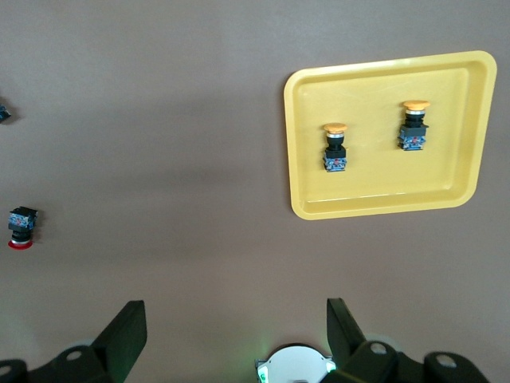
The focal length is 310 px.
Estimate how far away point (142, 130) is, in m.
0.543
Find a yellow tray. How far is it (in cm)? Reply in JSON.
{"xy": [385, 179], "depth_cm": 57.4}
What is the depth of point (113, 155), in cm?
56.0
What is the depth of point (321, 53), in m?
0.494
